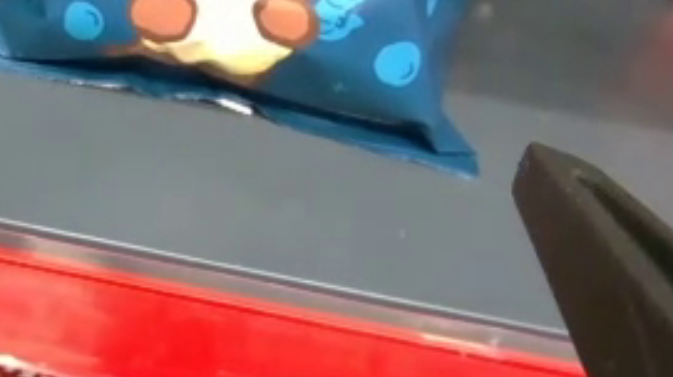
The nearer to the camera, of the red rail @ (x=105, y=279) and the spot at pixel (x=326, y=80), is the red rail @ (x=105, y=279).
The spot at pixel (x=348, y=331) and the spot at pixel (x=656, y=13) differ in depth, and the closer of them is the spot at pixel (x=348, y=331).
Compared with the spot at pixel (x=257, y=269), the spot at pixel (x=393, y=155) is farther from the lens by 61 mm.
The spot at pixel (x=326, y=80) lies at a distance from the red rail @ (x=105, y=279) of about 111 mm.
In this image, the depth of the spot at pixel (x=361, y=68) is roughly 305 mm.
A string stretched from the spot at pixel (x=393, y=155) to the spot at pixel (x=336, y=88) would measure 38 mm.
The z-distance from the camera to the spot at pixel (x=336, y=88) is 308 mm.
